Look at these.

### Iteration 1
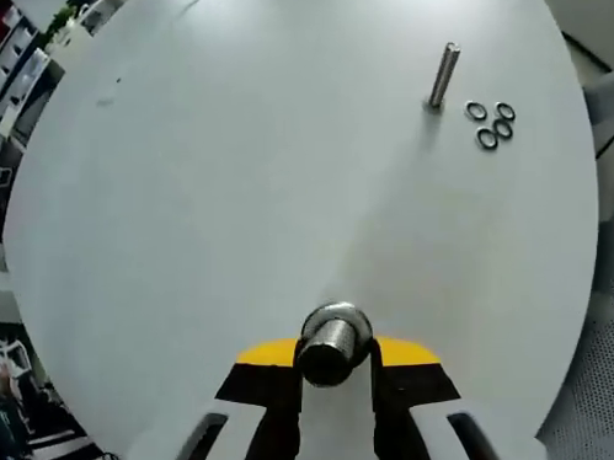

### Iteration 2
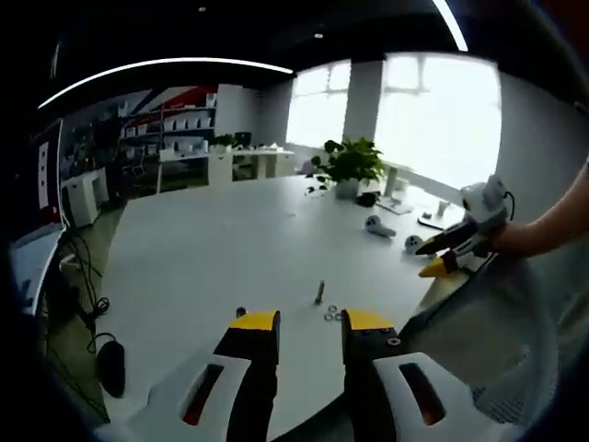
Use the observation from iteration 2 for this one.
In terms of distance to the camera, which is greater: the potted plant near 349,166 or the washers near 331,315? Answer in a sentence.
Between the potted plant near 349,166 and the washers near 331,315, the more distant from the lens is the potted plant.
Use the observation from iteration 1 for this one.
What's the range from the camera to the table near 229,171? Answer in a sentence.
Looking through the camera, the table near 229,171 is about 18.3 centimetres away.
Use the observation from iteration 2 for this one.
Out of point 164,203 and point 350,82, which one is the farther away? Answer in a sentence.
Comparing point 350,82 and point 164,203, the more distant object is point 350,82.
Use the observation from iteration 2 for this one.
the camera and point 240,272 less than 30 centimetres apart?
nope
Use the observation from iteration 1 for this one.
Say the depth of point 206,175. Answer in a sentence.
From the lens, point 206,175 is about 18.7 centimetres away.
